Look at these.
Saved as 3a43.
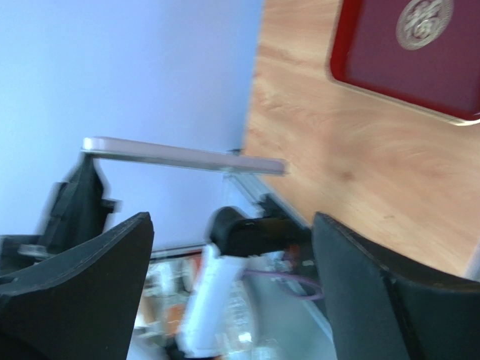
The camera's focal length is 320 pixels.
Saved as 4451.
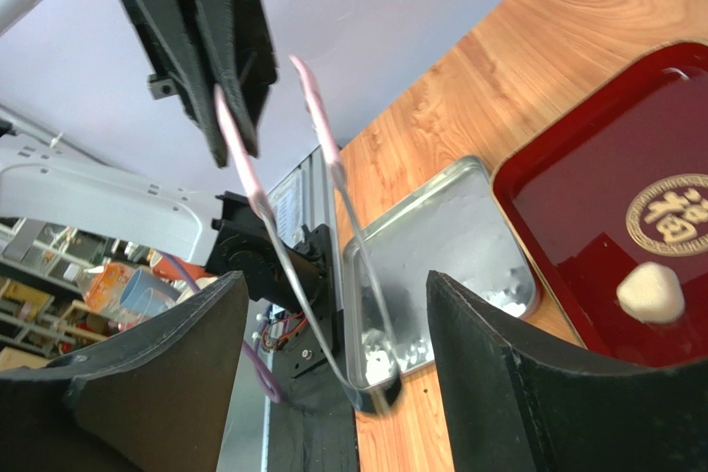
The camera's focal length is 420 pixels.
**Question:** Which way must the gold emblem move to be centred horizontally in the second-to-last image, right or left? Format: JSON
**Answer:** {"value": "left"}

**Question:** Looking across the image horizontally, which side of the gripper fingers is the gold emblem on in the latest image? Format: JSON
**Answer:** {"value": "right"}

